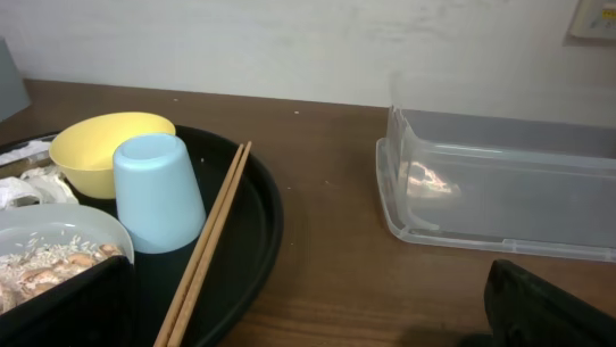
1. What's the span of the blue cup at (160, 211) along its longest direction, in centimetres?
10.1 centimeters
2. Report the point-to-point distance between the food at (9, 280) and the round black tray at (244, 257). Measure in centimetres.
17.4 centimeters
